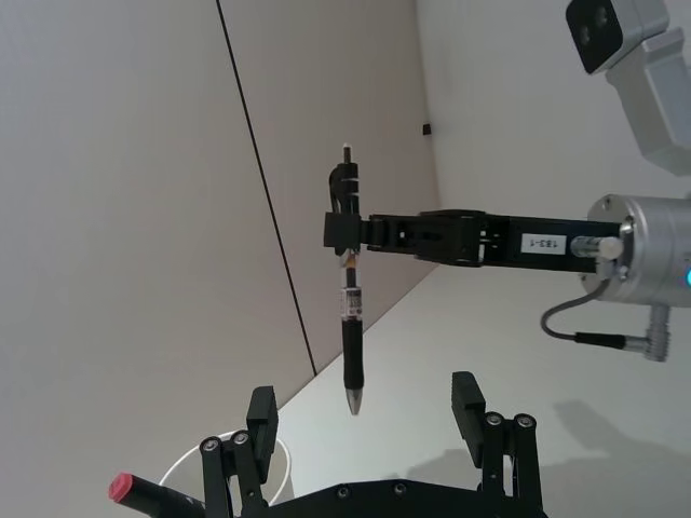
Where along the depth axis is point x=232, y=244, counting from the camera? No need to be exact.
roughly 45 cm
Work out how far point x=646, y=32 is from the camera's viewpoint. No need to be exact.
roughly 21 cm
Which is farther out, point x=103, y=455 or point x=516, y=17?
point x=516, y=17
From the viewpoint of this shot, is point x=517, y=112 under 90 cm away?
yes
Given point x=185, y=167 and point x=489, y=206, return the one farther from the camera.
point x=489, y=206
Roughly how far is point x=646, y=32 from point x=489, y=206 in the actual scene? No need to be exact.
roughly 54 cm
